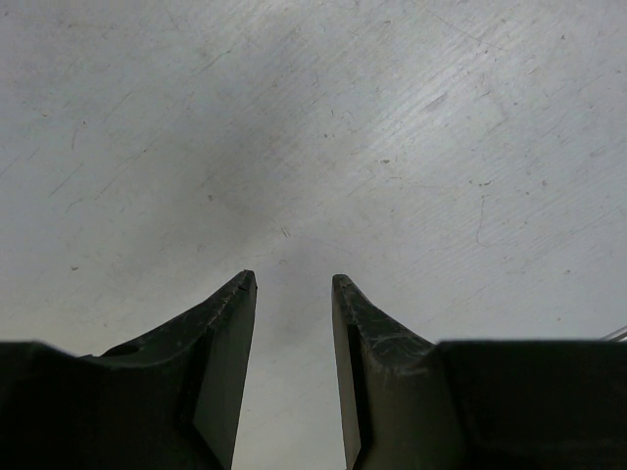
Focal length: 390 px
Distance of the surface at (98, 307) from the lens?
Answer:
Somewhere near 23.8 centimetres.
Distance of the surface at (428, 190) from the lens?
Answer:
Somewhere near 20.9 centimetres.
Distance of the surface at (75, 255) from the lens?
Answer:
Somewhere near 22.1 centimetres.
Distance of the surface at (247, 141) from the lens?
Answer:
Somewhere near 19.4 centimetres.
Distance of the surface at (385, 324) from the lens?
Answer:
Somewhere near 9.4 centimetres.
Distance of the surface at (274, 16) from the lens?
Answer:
Somewhere near 16.8 centimetres.
